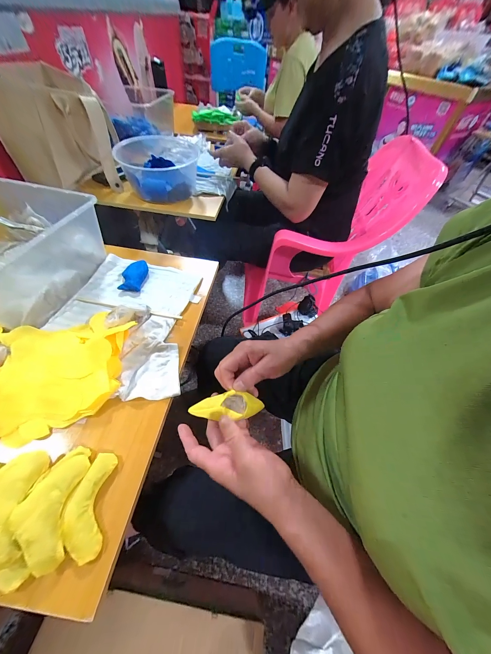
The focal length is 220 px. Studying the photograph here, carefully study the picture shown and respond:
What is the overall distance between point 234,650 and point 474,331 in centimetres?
67.1

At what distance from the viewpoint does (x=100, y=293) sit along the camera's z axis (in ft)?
1.62

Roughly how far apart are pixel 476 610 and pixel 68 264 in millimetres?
658

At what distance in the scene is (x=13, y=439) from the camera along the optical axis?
31.8 centimetres

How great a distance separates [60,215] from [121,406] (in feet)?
1.52

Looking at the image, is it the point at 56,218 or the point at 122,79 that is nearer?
the point at 56,218

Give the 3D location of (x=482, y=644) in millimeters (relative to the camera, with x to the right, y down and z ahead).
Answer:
(129, 172, 122)

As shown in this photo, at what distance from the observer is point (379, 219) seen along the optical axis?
2.442 feet

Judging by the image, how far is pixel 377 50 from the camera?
45.2 cm

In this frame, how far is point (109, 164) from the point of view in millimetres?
656

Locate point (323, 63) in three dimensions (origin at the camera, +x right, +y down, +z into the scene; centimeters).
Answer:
(18.1, -61.6, 52.5)

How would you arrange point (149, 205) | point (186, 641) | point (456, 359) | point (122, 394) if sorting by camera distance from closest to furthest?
1. point (456, 359)
2. point (122, 394)
3. point (186, 641)
4. point (149, 205)

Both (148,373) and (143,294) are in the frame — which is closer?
(148,373)

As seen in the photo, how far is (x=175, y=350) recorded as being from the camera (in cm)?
41.8

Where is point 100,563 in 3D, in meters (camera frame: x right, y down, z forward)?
(-0.168, 0.276, 0.262)

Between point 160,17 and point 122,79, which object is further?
point 160,17

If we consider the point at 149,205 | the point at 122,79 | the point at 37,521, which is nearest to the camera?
the point at 37,521

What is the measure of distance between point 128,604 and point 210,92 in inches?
121.39

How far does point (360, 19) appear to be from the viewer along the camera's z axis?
1.996 ft

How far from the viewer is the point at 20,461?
288 mm

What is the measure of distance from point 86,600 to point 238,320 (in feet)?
3.07

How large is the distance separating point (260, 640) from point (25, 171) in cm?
123.2

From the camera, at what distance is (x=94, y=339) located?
1.336ft
